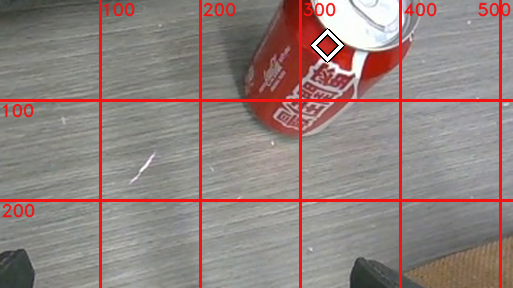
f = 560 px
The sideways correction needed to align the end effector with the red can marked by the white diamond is six centimetres right.
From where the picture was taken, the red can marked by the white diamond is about twenty-five centimetres away.
